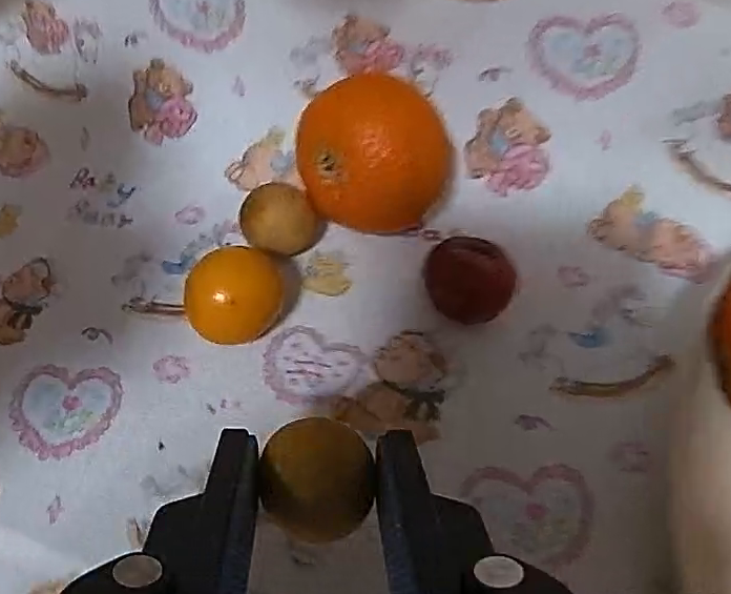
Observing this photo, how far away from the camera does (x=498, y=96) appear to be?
0.681 ft

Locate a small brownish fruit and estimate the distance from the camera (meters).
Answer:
(316, 478), 0.111 meters

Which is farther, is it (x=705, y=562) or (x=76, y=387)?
(x=76, y=387)

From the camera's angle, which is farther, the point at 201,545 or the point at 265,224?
the point at 265,224

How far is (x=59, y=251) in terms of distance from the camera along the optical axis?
0.212 metres

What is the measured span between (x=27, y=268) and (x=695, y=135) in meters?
0.239

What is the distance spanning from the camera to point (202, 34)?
0.212 meters

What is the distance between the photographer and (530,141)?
0.704 feet

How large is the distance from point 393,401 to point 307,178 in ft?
0.243

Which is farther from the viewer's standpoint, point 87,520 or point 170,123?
point 170,123

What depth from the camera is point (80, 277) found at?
20.4cm

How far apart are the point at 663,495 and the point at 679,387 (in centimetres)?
3.6

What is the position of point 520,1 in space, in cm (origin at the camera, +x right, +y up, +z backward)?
(4.9, 9.0, -18.0)

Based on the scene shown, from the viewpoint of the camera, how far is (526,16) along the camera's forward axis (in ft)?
0.600

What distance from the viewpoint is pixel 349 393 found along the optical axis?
0.177m

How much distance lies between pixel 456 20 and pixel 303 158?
66mm

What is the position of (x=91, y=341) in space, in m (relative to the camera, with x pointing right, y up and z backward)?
(-0.085, -0.014, -0.188)

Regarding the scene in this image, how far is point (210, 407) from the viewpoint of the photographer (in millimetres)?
174
